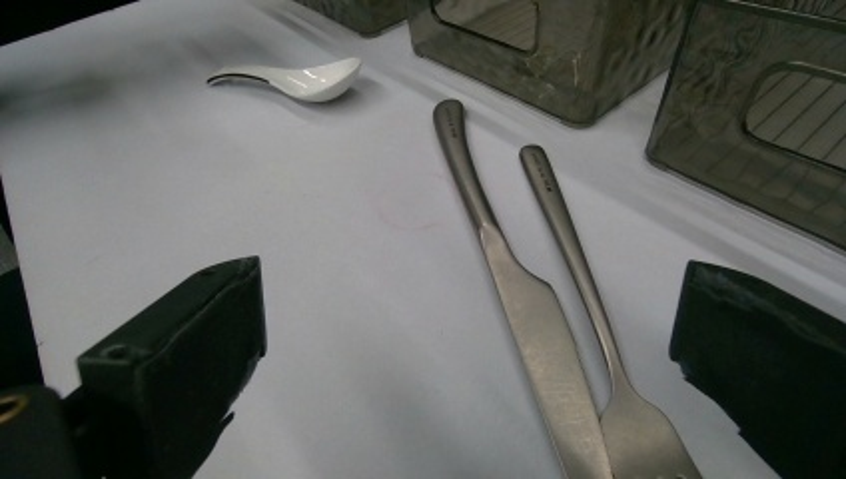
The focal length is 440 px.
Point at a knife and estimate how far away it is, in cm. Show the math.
Position in the image: (541, 334)
Endpoints: (502, 298), (543, 283)
Size in pixels = √((543 − 502)² + (298 − 283)²) = 44 px
Actual size ≈ 1.7 cm
Distance from the camera = focal length × actual size ÷ size in pixels = 440 × 1.7 ÷ 44 = 17.0 cm
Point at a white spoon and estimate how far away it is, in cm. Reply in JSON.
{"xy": [316, 84], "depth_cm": 27.6}
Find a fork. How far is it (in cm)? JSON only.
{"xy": [647, 454], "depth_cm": 12.6}
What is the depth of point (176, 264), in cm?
20.6
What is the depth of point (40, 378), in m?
0.176
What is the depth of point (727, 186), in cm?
18.3
